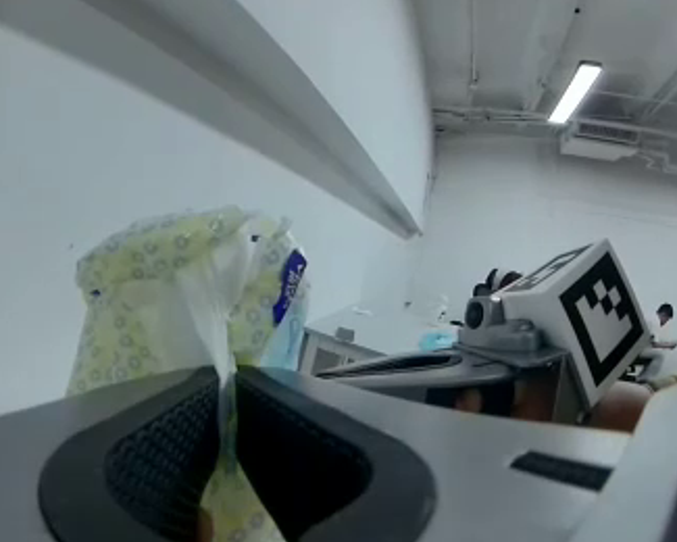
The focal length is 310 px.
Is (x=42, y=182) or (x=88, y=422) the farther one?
(x=42, y=182)

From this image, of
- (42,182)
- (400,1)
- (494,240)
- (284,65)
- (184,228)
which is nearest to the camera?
(184,228)

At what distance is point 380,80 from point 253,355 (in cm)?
136.1

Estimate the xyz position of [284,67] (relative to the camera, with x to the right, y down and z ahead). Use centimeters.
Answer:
(-8.9, -42.0, 56.9)

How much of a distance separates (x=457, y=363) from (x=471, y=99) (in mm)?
4076

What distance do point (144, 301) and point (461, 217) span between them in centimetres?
462.6

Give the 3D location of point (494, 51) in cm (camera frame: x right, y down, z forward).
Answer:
(163.1, -195.1, 261.8)

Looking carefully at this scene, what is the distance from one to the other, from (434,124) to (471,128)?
53.2cm

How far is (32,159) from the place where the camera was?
0.861 ft

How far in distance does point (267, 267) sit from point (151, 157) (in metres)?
0.49

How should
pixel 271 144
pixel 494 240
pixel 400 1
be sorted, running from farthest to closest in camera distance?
pixel 494 240, pixel 400 1, pixel 271 144

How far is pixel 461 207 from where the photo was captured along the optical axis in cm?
432.1

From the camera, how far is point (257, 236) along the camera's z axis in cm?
11.0

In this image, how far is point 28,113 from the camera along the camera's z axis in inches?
9.31

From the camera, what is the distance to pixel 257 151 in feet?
2.45

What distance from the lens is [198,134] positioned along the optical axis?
1.790 feet

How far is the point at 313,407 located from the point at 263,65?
0.68 m

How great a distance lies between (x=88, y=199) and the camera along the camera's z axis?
0.36 metres

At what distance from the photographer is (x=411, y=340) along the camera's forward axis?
1502 mm

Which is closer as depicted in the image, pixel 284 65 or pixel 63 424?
pixel 63 424

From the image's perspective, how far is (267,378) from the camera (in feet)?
0.34

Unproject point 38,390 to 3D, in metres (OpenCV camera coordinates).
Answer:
(-0.448, 0.221, 0.345)

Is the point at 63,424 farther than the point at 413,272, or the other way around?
the point at 413,272
